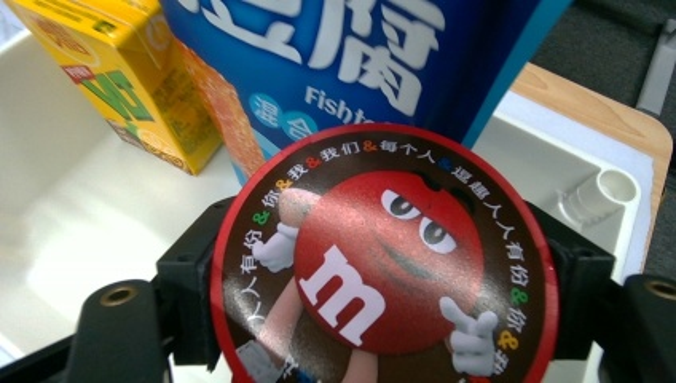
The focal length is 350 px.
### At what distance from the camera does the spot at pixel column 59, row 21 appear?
Measured from the camera, the spot at pixel column 59, row 21 is 14.2 centimeters away.

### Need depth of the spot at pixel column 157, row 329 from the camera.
Along the camera's viewing axis, the spot at pixel column 157, row 329 is 5.5 centimeters out.

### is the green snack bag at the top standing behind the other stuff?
The bag there is blue, not green.

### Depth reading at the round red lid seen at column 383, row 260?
The round red lid seen at column 383, row 260 appears at a camera distance of 7.0 centimeters.

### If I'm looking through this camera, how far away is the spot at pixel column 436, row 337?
In camera coordinates, the spot at pixel column 436, row 337 has a depth of 6.5 centimeters.

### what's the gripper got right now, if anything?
It's holding a round container with a red M&M's character on top.

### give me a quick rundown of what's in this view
A black gripper has a round M&M's container with a red-rimmed brown top, right in front of the camera. Behind it, a white bin holds a blue snack bag with Chinese text and a yellow carton. The bin is on a table with a wood-colored edge, with a dark floor or fabric area beyond.

